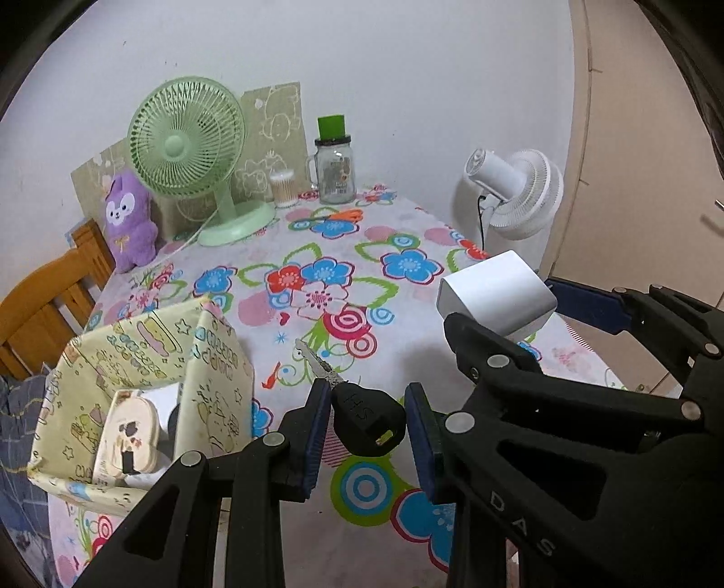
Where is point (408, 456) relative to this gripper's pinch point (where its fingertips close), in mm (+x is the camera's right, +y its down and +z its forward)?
(33, 71, 59)

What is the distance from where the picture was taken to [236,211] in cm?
51.5

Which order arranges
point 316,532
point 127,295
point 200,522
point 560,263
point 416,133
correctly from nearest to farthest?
point 200,522
point 316,532
point 127,295
point 416,133
point 560,263

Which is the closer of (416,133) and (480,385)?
(480,385)

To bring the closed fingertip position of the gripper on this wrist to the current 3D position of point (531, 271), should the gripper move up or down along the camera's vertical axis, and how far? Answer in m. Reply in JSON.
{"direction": "up", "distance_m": 0.056}

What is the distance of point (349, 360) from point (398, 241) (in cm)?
22.8

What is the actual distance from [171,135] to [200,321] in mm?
333

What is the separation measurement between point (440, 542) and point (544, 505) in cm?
16.2

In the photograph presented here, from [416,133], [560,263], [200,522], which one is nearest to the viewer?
[200,522]

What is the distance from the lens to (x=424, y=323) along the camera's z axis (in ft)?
0.94

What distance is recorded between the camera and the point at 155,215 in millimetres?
489

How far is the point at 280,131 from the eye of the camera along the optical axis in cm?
50.6

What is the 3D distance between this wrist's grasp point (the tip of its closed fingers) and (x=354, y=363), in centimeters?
12.7

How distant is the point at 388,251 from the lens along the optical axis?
390 mm

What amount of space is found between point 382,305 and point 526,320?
8.36 inches

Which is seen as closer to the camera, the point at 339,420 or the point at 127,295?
the point at 339,420

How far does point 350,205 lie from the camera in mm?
531

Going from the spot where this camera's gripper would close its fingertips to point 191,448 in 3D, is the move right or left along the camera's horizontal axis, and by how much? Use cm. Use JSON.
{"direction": "left", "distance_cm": 8.6}

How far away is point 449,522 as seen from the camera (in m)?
0.15

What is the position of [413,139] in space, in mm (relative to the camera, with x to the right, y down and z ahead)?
(131, -475, 629)

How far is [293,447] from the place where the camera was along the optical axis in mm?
71

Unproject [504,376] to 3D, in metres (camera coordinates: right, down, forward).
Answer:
(0.040, 0.017, 0.072)

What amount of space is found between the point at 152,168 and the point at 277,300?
31.8 centimetres

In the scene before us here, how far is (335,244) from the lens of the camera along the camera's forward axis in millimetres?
416

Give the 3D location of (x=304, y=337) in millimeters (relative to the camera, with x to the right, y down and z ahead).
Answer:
(-62, 21, 284)

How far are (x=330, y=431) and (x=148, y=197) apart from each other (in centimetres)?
59.4

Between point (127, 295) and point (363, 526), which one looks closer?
point (363, 526)
